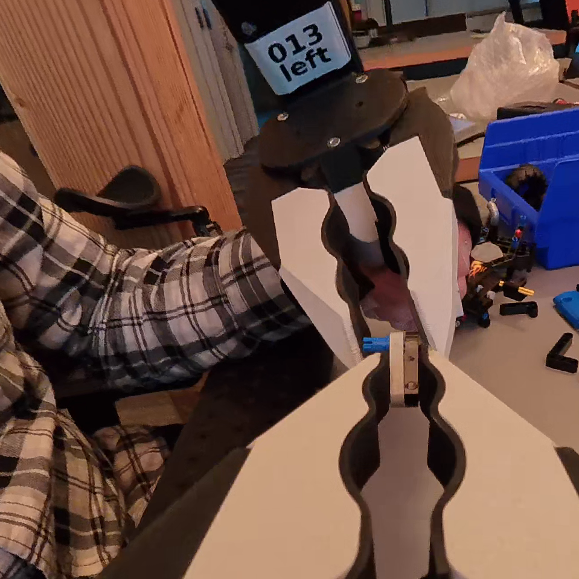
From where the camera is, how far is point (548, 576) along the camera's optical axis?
56 millimetres

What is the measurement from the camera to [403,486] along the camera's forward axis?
25.9 centimetres

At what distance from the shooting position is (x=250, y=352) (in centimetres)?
39.0

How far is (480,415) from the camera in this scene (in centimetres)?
9.4

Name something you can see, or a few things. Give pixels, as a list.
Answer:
- blue pin [376,346]

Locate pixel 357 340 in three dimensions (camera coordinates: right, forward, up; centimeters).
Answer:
(2.4, 16.0, -1.8)

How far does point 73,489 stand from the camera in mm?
328

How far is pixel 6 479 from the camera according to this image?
0.919 feet

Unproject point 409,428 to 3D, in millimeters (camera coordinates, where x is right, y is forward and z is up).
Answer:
(80, 301, -93)

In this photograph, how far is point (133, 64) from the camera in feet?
2.272

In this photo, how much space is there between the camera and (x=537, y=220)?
426mm
